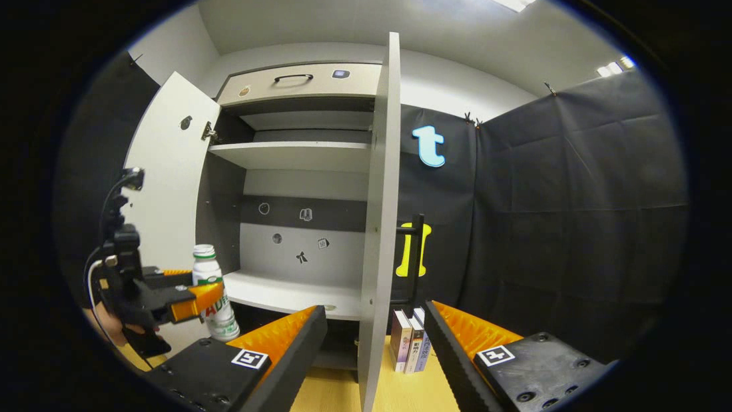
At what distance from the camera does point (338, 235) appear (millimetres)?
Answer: Roughly 755 millimetres.
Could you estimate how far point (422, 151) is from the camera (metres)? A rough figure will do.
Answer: Roughly 1.10 metres.
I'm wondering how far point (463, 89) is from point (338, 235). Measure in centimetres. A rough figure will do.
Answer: Roughly 163 centimetres.
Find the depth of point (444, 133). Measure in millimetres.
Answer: Roughly 1147 millimetres.
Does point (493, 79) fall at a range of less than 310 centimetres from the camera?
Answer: Yes.
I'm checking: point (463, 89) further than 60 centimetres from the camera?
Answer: Yes.
